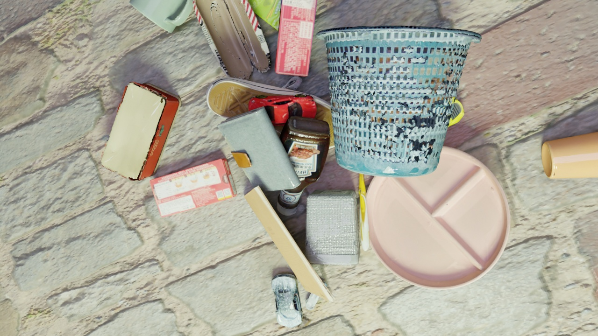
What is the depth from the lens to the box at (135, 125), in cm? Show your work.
Opposite edges: (156, 86), (123, 176)
Physical size across the view: about 17.4 cm
Apparent size = sqrt((156 - 123)^2 + (176 - 86)^2) = 96 px
Focal length: about 430 px
Depth = focal length * physical size / apparent size = 430 * 17.4 / 96 = 77.9 cm
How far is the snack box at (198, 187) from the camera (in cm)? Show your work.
Opposite edges: (155, 200), (232, 176)
Physical size across the view: about 15.0 cm
Apparent size = sqrt((232 - 155)^2 + (200 - 176)^2) = 81 px
Depth = focal length * physical size / apparent size = 430 * 15.0 / 81 = 79.6 cm
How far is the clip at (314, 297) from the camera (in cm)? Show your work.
Opposite edges: (323, 280), (306, 309)
Physical size across the view: about 6.1 cm
Apparent size = sqrt((323 - 306)^2 + (309 - 280)^2) = 34 px
Depth = focal length * physical size / apparent size = 430 * 6.1 / 34 = 77.1 cm
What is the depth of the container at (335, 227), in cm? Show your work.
Opposite edges: (332, 190), (332, 264)
Physical size across the view: about 12.7 cm
Apparent size = 264 - 190 = 74 px
Depth = focal length * physical size / apparent size = 430 * 12.7 / 74 = 73.8 cm
